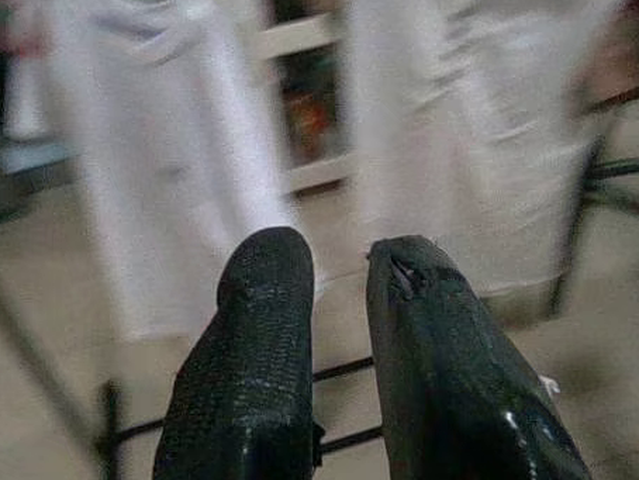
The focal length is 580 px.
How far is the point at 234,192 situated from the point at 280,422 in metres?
0.479

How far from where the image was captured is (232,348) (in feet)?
0.214

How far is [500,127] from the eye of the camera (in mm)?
680

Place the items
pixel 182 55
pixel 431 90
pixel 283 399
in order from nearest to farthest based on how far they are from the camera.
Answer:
pixel 283 399
pixel 182 55
pixel 431 90

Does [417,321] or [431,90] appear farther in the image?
[431,90]

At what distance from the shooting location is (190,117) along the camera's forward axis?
0.509m

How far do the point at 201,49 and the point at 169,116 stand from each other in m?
0.078

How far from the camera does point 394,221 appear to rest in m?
0.823

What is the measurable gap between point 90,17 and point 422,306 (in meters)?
0.547

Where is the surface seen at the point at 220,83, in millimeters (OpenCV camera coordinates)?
(-86, -135, 484)

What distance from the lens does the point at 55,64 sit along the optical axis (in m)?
0.563

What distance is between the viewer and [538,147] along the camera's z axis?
66.4 centimetres

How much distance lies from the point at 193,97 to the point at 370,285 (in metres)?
0.442

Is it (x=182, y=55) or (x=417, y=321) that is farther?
(x=182, y=55)

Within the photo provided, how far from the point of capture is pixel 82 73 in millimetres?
558

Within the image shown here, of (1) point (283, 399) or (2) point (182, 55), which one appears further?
(2) point (182, 55)

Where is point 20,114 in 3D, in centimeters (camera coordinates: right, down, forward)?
(-33.6, -14.1, 61.7)

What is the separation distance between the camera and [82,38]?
1.742ft

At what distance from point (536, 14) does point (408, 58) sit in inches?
5.84

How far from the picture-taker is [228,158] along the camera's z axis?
511mm

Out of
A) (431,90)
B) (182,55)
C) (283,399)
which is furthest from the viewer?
(431,90)

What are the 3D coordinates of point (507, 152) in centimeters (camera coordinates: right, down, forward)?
(22.7, -10.7, 69.8)

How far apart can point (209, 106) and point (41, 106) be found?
9.26 inches
